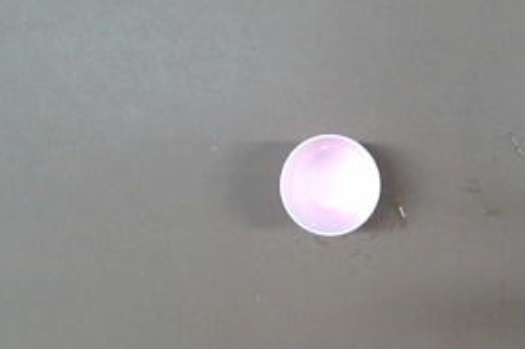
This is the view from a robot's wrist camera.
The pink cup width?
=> 8.1 cm
